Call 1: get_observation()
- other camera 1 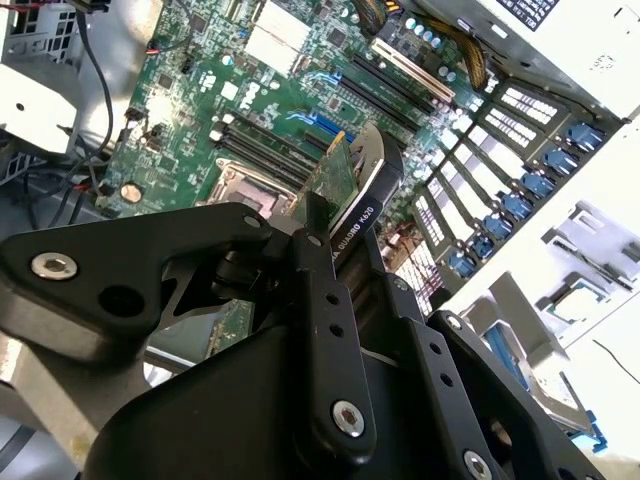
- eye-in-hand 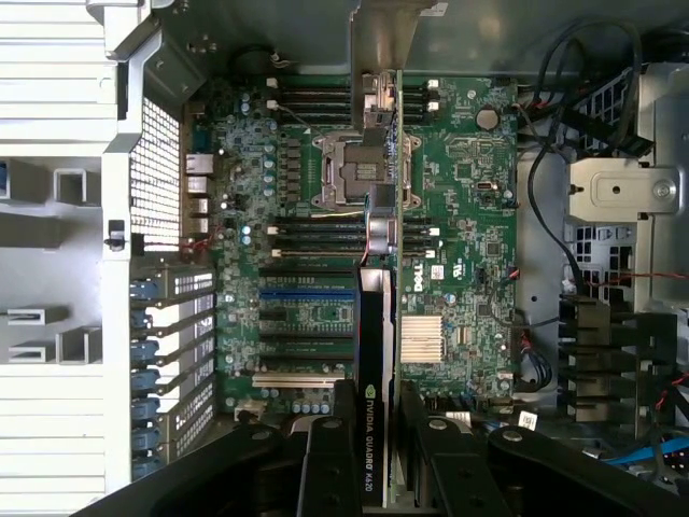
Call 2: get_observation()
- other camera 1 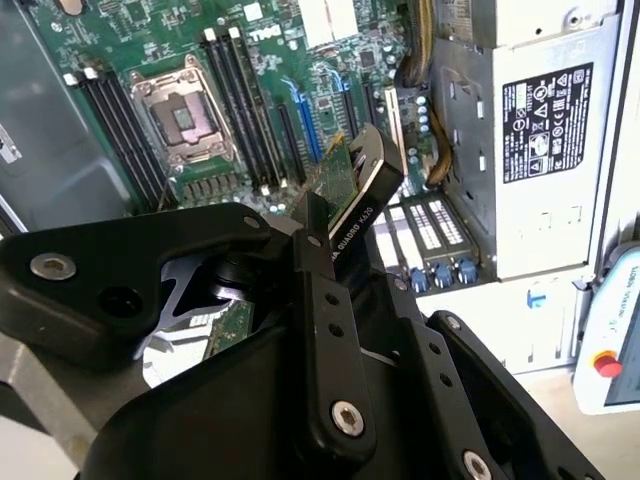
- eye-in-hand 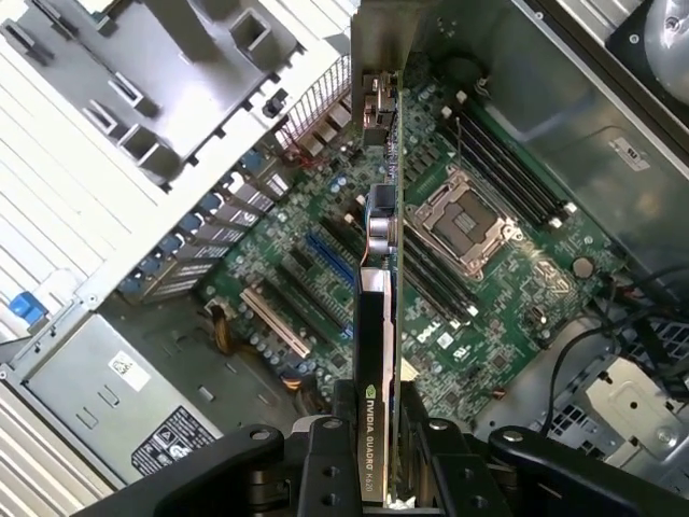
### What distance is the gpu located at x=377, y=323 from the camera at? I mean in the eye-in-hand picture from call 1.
The camera is 13.9cm from the gpu located at x=377, y=323.

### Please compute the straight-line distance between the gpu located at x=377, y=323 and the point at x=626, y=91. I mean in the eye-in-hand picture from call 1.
Close to 30.8cm.

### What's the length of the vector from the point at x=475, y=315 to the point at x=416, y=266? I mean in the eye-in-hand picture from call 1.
It comes to 7.4cm.

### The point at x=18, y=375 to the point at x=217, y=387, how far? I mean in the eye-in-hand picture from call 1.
Close to 21.1cm.

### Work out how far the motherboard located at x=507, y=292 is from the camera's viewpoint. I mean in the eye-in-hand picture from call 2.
Its depth is about 41.3cm.

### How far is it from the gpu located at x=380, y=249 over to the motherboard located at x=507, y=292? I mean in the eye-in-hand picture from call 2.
Estimated: 29.9cm.

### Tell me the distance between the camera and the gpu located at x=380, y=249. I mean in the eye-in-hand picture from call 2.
The gpu located at x=380, y=249 sits about 15.4cm away.

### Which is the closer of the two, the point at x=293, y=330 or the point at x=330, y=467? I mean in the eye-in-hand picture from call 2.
The point at x=330, y=467 is the nearer one.

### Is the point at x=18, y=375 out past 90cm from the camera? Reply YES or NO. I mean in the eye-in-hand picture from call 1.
NO

